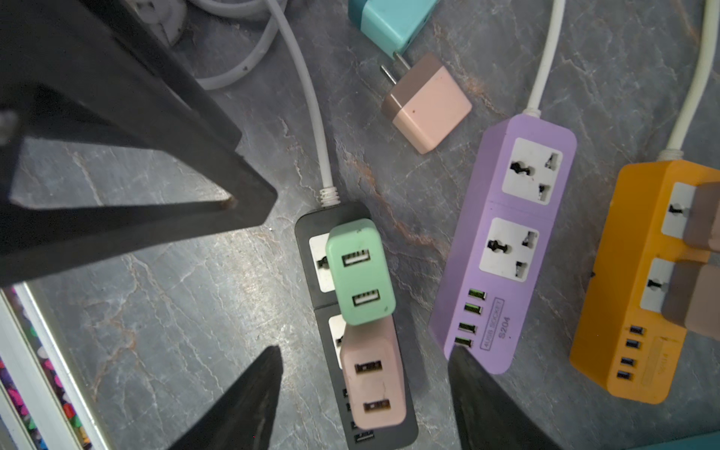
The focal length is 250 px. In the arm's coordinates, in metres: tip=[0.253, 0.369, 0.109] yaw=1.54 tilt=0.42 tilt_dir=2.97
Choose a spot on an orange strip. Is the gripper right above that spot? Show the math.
Orange strip: pixel (623, 272)
Spot straight below the gripper: (357, 327)
Error right in the picture ≈ 0.194 m
Error up in the picture ≈ 0.009 m
Picture right, in the arm's axes = (cos(yaw), sin(yaw)) = (cos(1.54), sin(1.54)) = (0.031, 1.000)
Picture up, in the arm's axes = (-sin(yaw), cos(yaw)) = (-1.000, 0.031)
Move = error right × picture right + error up × picture up = 0.194 × (0.031, 1.000) + 0.009 × (-1.000, 0.031) = (-0.003, 0.194) m
Goal = tip + move = (0.253, 0.369) + (-0.003, 0.194) = (0.250, 0.563) m
Length of the move = √((-0.003)² + 0.194²) = 0.194 m
Lined up (within 0.02 m)? 0.194 ≥ 0.02, so no
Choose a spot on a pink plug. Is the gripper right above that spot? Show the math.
Pink plug: pixel (373, 382)
Spot straight below the gripper: (357, 327)
Error right in the picture ≈ 0.008 m
Error up in the picture ≈ -0.023 m
Picture right, in the arm's axes = (cos(yaw), sin(yaw)) = (cos(1.54), sin(1.54)) = (0.031, 1.000)
Picture up, in the arm's axes = (-sin(yaw), cos(yaw)) = (-1.000, 0.031)
Move = error right × picture right + error up × picture up = 0.008 × (0.031, 1.000) + (-0.023) × (-1.000, 0.031) = (0.023, 0.007) m
Goal = tip + move = (0.253, 0.369) + (0.023, 0.007) = (0.276, 0.376) m
Length of the move = √(0.023² + 0.007²) = 0.024 m
Lined up (within 0.02 m)? 0.024 ≥ 0.02, so no
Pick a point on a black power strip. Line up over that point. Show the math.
Black power strip: pixel (307, 227)
Spot straight below the gripper: (357, 327)
Error right in the picture ≈ -0.029 m
Error up in the picture ≈ 0.041 m
Picture right, in the arm's axes = (cos(yaw), sin(yaw)) = (cos(1.54), sin(1.54)) = (0.031, 1.000)
Picture up, in the arm's axes = (-sin(yaw), cos(yaw)) = (-1.000, 0.031)
Move = error right × picture right + error up × picture up = -0.029 × (0.031, 1.000) + 0.041 × (-1.000, 0.031) = (-0.042, -0.028) m
Goal = tip + move = (0.253, 0.369) + (-0.042, -0.028) = (0.211, 0.341) m
Length of the move = √((-0.042)² + (-0.028)²) = 0.050 m
Already lined up (within 0.02 m)? 0.050 ≥ 0.02, so no
